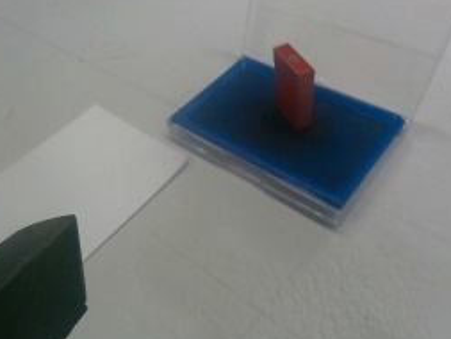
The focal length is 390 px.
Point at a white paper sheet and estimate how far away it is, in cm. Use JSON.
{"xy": [95, 172], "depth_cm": 26.4}
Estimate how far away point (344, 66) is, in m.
0.303
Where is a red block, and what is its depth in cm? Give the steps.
Position in the image: (295, 72)
Edge pixels: (294, 49), (294, 125)
Size in the image = 125 − 49 = 76 px
Real size ≈ 4.6 cm
Distance = focal length × real size / size in the image = 390 × 4.6 / 76 = 23.6 cm
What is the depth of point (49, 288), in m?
0.077
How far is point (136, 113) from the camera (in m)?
0.299
